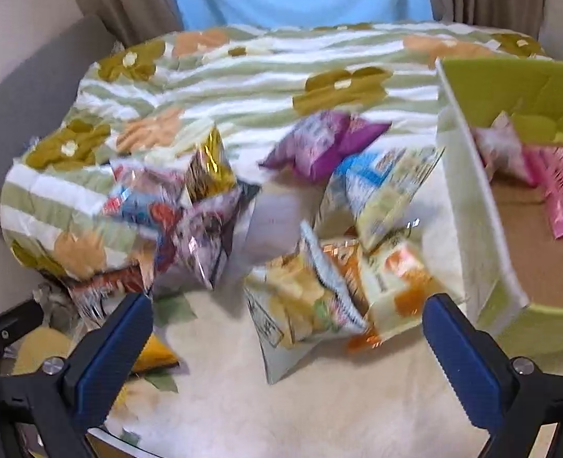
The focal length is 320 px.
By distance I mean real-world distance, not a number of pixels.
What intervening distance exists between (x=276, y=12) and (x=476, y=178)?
158.0 cm

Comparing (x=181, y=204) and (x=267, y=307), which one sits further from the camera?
(x=181, y=204)

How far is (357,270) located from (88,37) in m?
1.71

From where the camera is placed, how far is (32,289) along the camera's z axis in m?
1.04

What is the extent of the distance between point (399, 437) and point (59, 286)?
1348 mm

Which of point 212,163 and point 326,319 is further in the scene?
point 212,163

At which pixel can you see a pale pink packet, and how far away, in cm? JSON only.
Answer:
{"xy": [501, 153], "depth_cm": 29.8}

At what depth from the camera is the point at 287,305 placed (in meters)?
0.25

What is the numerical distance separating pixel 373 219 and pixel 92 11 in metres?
1.85

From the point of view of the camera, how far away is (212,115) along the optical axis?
91.9 centimetres

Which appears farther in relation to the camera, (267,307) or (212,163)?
(212,163)

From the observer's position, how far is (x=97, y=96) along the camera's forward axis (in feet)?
3.25

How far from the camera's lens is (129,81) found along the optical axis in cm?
107.4

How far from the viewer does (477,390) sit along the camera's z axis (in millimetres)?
67

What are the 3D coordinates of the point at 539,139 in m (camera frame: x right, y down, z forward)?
(0.369, -0.119, 0.332)

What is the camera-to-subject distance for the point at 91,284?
0.28m

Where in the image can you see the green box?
[561, 304]

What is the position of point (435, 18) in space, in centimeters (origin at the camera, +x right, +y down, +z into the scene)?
(76.0, -101.4, 117.3)

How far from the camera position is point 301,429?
0.794ft
